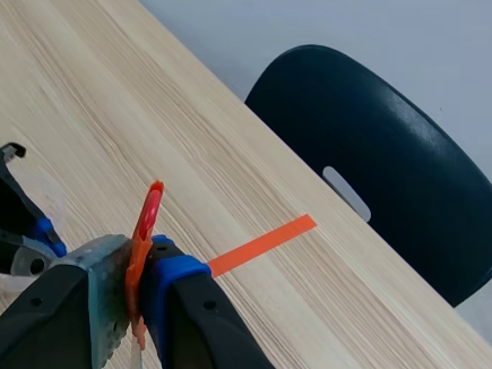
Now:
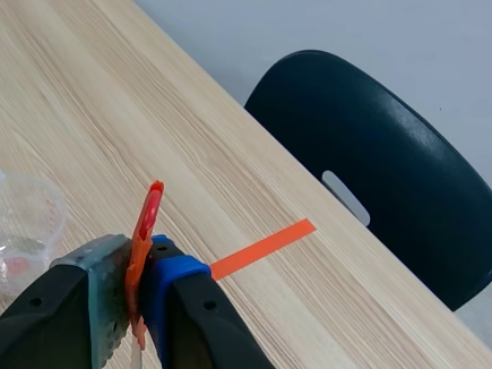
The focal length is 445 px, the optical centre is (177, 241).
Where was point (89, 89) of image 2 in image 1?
[89, 85]
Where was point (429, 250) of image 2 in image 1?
[430, 246]
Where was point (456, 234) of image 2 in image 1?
[457, 230]
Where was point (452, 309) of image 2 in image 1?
[453, 305]
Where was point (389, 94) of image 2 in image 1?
[390, 89]
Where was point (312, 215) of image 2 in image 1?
[313, 211]
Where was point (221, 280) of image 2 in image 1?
[221, 276]
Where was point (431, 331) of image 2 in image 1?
[432, 327]
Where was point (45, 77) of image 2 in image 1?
[45, 73]
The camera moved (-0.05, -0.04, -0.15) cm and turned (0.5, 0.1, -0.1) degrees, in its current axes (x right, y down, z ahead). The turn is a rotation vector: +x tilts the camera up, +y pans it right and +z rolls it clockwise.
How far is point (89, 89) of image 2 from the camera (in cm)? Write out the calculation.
Same point in image 1: (89, 85)
Lens distortion: small
Without the rotation = (89, 85) rotated by (-0.5, -0.1, 0.1) degrees = (89, 89)
Shift in x = 89 - 89 = 0 px, too small to triangulate
Depth by eye: about 62.3 cm
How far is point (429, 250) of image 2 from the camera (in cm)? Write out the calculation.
Same point in image 1: (430, 246)
Lens distortion: small
Without the rotation = (430, 246) rotated by (-0.5, -0.1, 0.1) degrees = (429, 250)
Shift in x = 429 - 429 = 0 px, too small to triangulate
Depth by eye: about 54.9 cm
